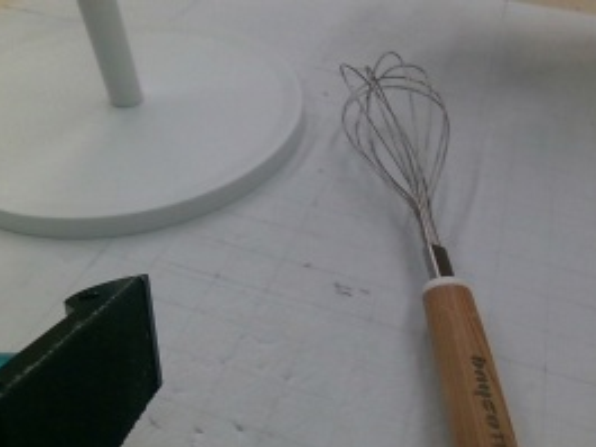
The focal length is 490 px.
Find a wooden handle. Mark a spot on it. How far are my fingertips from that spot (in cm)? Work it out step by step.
Where the fingertips would meet: at (383, 301), depth ≈ 11.4 cm
Wooden handle: at (486, 443), depth ≈ 15.2 cm
Ahead = object depth − fingertip depth = 15.2 − 11.4 = 3.8 cm
Right of the fingertips ≈ 3.6 cm
Down from the fingertips ≈ 4.7 cm
Straight-line distance = √(ahead² + right² + down²) = √(3.8² + 3.6² + 4.7²) = 7.0 cm
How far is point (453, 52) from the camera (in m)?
0.376
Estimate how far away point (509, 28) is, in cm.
41.5
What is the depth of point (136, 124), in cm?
27.3
